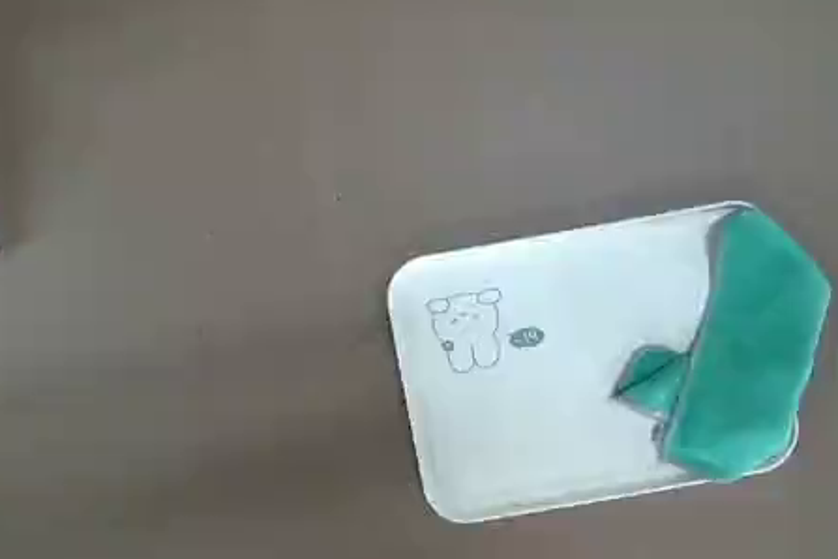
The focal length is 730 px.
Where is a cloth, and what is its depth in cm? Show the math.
Pixel: (745, 342)
Edges: (675, 463), (806, 252)
Apparent span = sqrt((806 - 675)^2 + (463 - 252)^2) = 248 px
True span: about 19.1 cm
Depth = focal length * true span / apparent span = 730 * 19.1 / 248 = 56.2 cm
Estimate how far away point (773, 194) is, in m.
0.569
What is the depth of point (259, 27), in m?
0.555
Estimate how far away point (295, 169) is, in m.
0.569
